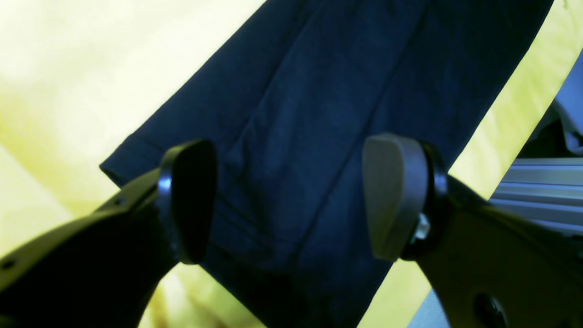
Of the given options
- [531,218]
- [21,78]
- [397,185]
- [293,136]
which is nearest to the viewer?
[397,185]

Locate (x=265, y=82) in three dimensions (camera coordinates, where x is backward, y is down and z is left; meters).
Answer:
(-0.188, -0.051, 0.016)

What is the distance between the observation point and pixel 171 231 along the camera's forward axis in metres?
0.084

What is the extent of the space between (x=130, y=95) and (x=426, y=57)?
0.225 m

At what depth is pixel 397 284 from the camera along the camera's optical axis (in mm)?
234

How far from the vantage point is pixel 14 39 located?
0.137m

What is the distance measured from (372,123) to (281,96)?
7.4 cm

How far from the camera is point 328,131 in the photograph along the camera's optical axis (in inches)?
8.10

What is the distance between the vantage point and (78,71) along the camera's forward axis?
148 millimetres

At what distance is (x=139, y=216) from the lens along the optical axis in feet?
0.254

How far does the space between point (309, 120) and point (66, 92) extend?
132mm

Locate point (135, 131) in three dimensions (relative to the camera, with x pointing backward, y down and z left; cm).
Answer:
(-15.8, -1.7, 8.2)

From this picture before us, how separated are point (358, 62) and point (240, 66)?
9.0 cm

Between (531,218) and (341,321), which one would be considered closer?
(341,321)

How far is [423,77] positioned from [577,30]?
0.329 meters

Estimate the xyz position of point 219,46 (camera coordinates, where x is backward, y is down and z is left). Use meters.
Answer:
(-0.176, -0.068, 0.042)

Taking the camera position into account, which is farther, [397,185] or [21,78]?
[21,78]

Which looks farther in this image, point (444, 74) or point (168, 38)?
point (444, 74)

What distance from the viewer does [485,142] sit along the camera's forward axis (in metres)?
0.292

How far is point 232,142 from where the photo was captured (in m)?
0.179

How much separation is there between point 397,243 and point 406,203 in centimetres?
1.5

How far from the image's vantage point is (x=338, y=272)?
0.206 meters

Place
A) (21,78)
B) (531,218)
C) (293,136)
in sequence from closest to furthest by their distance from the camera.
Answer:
(21,78)
(293,136)
(531,218)
